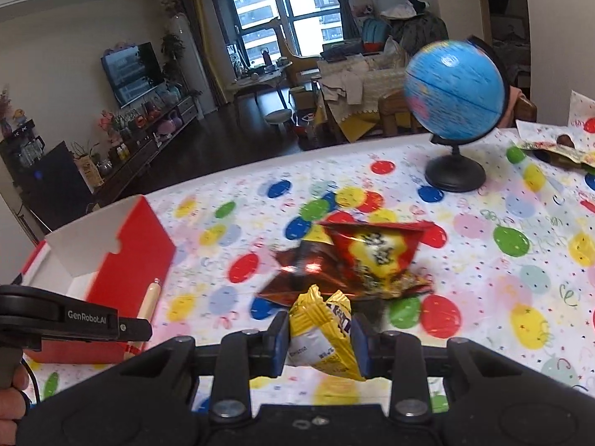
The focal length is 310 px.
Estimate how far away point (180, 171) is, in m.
2.689
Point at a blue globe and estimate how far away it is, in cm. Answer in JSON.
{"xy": [454, 86], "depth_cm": 29.7}
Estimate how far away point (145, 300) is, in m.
0.337
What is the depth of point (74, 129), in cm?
205.8
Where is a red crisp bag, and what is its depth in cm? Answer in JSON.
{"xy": [375, 253], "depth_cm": 26.5}
